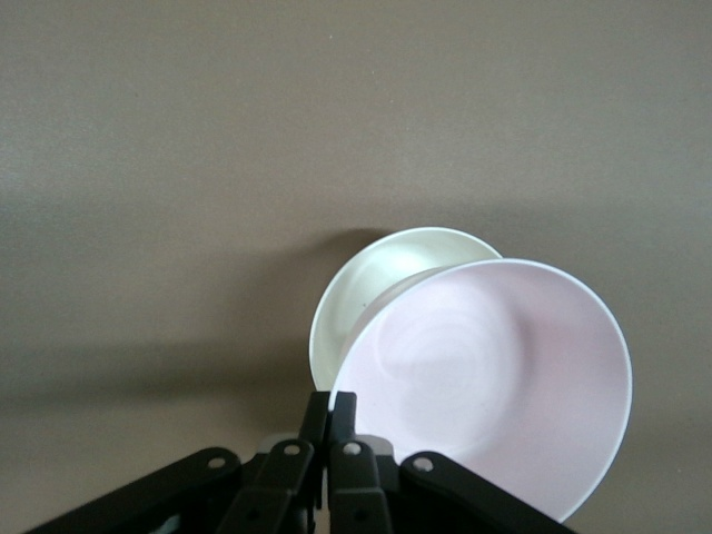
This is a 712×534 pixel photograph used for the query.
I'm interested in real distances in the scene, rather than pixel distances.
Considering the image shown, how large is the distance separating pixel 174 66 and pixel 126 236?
0.282ft

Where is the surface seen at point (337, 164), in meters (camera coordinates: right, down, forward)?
(-0.012, -0.058, 0.231)

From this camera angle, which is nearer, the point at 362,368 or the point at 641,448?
the point at 362,368

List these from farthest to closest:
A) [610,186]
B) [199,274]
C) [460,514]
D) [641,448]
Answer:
[641,448] → [610,186] → [199,274] → [460,514]

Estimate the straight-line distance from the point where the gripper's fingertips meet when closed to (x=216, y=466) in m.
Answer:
0.061

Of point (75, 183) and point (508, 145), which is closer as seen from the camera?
point (75, 183)

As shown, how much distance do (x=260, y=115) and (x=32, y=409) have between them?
18.8 cm

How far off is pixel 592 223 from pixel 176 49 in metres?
0.258

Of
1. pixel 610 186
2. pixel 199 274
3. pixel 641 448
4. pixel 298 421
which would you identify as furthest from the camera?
pixel 641 448

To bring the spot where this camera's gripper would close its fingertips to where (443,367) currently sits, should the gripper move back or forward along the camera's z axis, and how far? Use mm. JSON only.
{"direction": "forward", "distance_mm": 37}

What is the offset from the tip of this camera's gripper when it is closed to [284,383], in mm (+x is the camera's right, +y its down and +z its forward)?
(-32, 0, 78)

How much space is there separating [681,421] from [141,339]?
371 mm

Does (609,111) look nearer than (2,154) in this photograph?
No

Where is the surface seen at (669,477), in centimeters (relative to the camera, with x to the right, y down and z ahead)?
(23.2, 15.5, 32.1)

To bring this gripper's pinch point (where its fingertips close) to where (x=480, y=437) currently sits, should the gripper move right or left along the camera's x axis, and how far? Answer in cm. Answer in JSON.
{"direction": "right", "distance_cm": 6.7}

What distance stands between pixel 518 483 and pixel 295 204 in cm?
16.8

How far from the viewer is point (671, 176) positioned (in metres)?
0.283

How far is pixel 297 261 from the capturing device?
234mm

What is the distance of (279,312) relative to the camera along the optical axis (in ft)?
0.774

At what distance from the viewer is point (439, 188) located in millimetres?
246

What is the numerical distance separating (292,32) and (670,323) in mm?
310

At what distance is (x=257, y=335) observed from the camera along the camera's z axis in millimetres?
235

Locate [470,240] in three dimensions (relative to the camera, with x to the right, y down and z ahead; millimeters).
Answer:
(64, -18, 249)

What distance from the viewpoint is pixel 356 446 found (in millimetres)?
122

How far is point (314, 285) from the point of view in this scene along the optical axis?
0.238 meters

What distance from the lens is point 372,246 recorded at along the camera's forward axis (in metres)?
0.236

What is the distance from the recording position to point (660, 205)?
0.285 m
